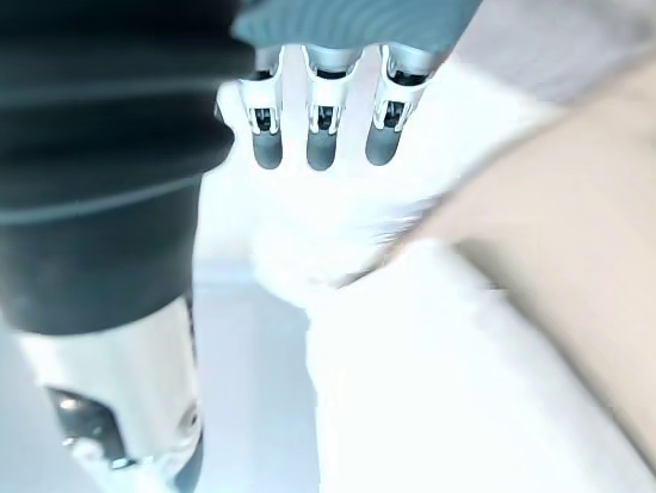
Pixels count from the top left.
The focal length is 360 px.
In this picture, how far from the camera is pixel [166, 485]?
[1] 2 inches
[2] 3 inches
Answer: 2
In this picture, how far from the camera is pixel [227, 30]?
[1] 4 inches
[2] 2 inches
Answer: 2
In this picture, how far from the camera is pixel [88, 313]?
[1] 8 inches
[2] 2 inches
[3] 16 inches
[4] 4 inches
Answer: 2
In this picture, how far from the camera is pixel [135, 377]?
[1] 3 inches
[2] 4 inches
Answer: 1
